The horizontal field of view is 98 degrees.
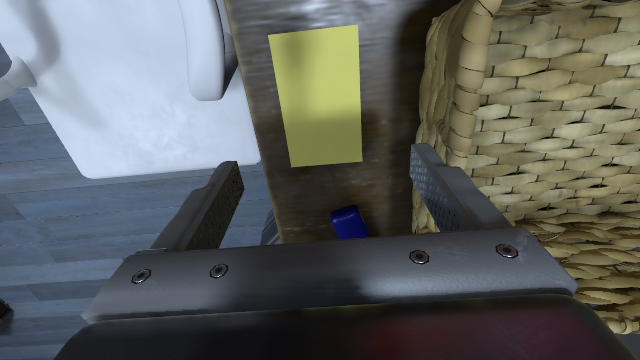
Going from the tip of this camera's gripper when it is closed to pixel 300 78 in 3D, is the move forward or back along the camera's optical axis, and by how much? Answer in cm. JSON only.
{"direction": "forward", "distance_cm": 9.3}

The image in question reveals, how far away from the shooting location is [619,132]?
0.277 meters

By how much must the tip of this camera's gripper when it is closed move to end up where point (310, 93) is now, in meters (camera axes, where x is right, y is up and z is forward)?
(-0.011, 0.074, 0.100)

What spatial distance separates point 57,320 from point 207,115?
1968mm

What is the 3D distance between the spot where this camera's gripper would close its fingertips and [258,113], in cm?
14.2

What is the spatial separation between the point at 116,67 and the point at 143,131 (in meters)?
0.136

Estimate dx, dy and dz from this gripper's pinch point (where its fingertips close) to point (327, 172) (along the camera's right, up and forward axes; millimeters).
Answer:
(6, 1, 147)

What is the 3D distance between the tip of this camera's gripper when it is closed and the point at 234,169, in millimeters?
50

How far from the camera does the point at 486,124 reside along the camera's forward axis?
10.86 inches

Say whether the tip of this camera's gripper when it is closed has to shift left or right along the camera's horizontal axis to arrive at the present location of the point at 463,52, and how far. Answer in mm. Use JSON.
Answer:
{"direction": "right", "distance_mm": 65}

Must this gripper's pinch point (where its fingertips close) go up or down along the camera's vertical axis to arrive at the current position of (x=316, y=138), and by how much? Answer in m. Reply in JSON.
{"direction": "up", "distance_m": 0.035}

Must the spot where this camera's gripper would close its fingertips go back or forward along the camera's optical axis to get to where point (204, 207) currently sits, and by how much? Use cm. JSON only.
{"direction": "back", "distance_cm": 4.1}

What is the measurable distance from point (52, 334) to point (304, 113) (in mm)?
2457

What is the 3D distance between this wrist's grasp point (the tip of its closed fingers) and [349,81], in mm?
128

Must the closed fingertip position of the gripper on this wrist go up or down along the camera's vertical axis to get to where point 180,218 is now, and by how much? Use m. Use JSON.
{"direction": "down", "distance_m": 0.023}

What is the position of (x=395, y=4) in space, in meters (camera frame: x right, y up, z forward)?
(0.062, 0.143, 0.230)

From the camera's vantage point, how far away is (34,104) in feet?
3.349

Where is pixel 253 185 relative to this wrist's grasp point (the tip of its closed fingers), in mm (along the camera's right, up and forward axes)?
(-284, -31, 1030)

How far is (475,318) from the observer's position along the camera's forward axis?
2.12 inches

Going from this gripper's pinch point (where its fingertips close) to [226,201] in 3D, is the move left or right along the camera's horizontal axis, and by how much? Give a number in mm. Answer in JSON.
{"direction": "left", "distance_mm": 49}
